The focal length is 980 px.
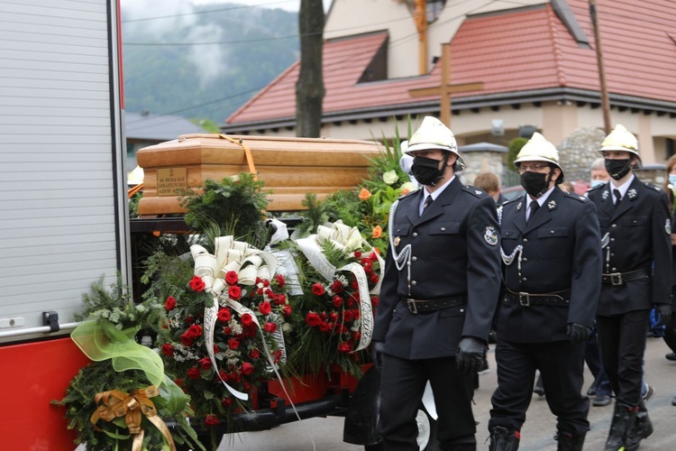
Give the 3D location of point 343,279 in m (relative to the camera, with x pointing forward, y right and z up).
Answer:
(5.94, 0.04, -0.33)

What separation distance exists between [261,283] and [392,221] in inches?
31.9

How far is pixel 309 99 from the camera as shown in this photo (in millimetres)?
16766

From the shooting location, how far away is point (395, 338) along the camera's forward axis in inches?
204

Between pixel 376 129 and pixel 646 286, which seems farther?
pixel 376 129

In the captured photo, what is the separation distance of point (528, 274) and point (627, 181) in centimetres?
148

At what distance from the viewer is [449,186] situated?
17.2 feet

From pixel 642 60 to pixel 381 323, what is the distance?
790 inches

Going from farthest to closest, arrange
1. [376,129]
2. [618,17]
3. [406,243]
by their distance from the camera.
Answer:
1. [376,129]
2. [618,17]
3. [406,243]

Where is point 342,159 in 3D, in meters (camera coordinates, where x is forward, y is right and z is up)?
(7.11, 0.04, 0.48)

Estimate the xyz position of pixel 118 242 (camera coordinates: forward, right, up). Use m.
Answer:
(4.62, -1.04, -0.08)

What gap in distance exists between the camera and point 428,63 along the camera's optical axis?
28.0m

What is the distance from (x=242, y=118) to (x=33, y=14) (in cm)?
2689

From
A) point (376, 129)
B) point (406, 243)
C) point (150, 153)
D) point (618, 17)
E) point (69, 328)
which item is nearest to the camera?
point (69, 328)

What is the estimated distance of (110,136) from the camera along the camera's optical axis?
181 inches

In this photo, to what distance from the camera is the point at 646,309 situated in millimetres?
6605

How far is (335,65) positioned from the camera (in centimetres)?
3017

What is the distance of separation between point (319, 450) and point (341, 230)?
1.76 meters

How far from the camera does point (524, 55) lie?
25016 mm

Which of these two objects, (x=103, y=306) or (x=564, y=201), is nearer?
(x=103, y=306)

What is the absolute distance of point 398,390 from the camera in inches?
199

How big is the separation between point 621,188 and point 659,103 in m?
17.9

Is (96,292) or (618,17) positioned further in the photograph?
(618,17)
